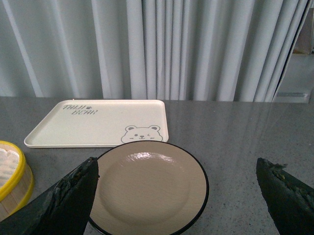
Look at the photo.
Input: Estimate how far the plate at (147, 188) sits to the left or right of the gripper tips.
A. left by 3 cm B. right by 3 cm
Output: A. left by 3 cm
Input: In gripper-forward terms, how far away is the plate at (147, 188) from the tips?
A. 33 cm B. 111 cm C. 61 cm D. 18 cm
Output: D. 18 cm
